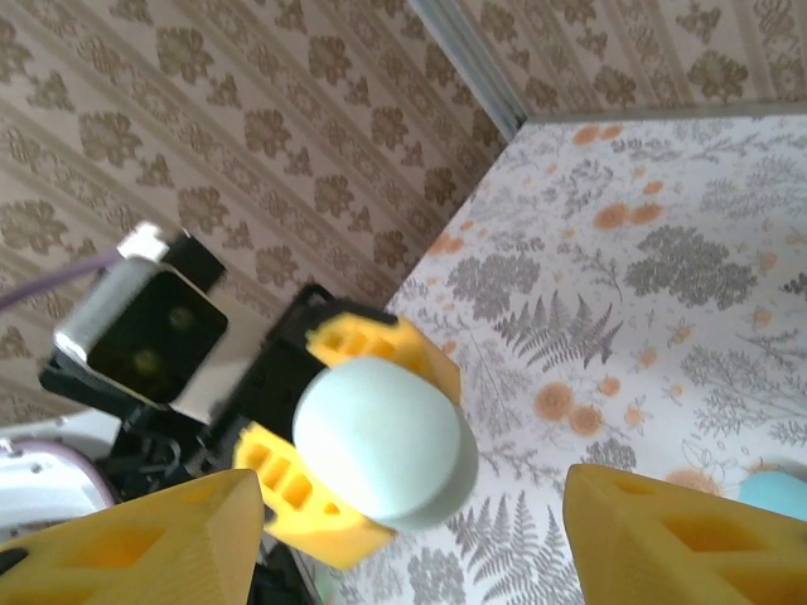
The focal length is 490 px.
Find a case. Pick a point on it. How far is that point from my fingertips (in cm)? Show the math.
Where the fingertips would meet: at (413, 489), depth ≈ 9.3 cm
Case: at (378, 435), depth ≈ 13.6 cm
Ahead = object depth − fingertip depth = 13.6 − 9.3 = 4.3 cm
Right of the fingertips ≈ -0.9 cm
Down from the fingertips ≈ 0.1 cm
Straight-line distance = √(ahead² + right² + down²) = √(4.3² + (-0.9)² + 0.1²) = 4.4 cm
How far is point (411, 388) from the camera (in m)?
0.142
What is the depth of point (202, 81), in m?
0.640
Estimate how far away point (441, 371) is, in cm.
17.2
